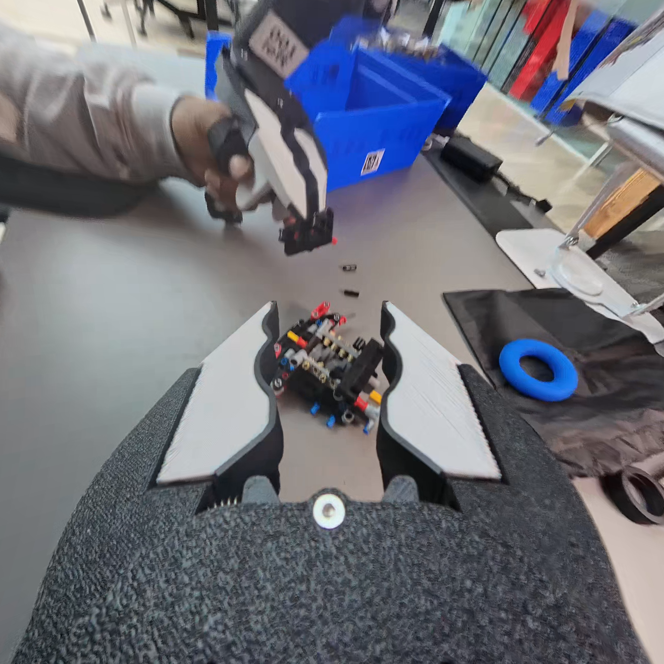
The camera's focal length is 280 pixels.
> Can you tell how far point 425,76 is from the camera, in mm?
Estimated at 544 millimetres.
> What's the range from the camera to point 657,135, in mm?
279 millimetres.
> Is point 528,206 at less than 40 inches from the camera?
Yes
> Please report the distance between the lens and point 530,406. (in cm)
Point 530,406 sits about 26.2 centimetres away.
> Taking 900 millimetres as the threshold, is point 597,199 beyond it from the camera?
No
